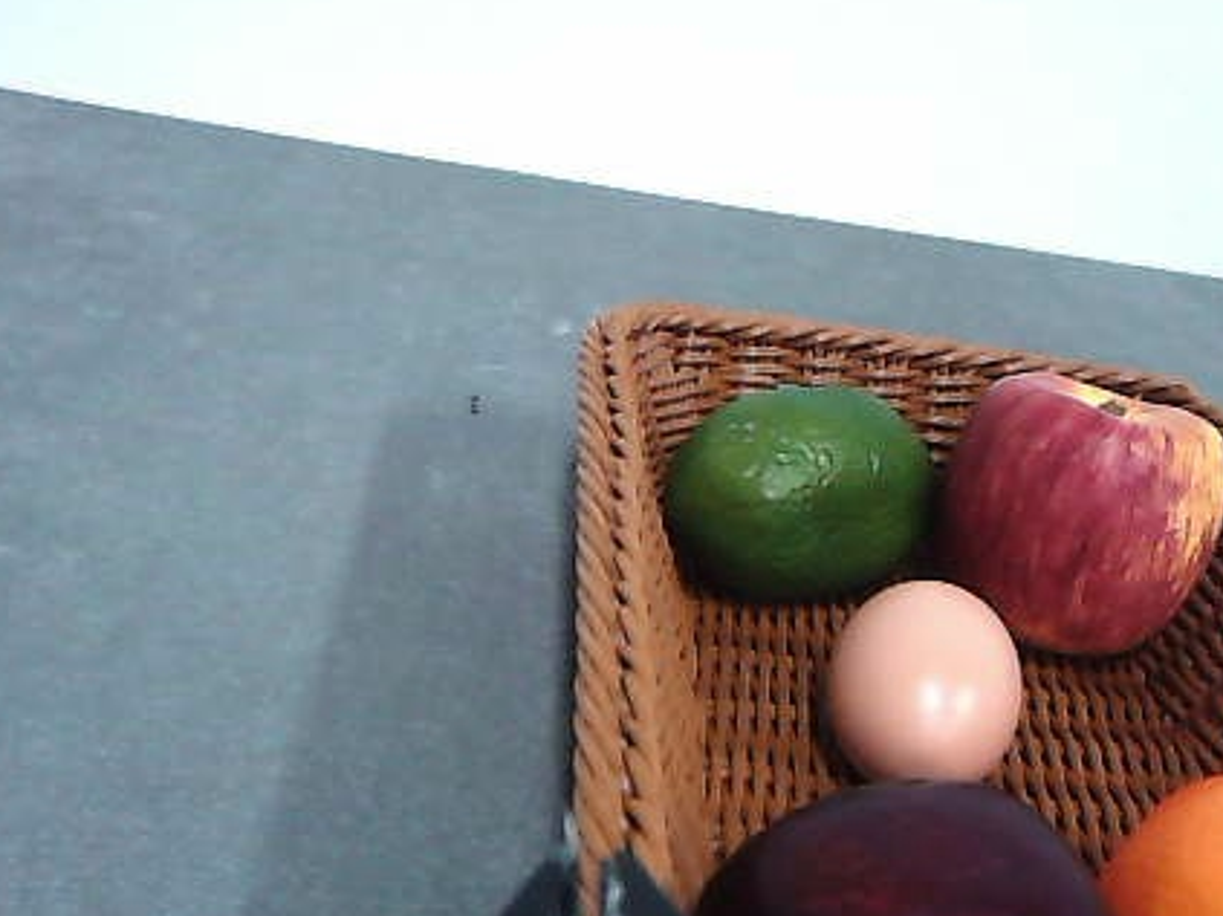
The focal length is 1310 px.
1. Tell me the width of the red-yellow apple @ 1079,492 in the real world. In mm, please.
68 mm
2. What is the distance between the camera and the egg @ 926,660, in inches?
11.4 in
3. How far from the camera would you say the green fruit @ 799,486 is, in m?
0.333 m
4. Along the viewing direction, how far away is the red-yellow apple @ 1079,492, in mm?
327 mm
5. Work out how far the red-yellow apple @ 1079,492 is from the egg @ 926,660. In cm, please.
7.2 cm
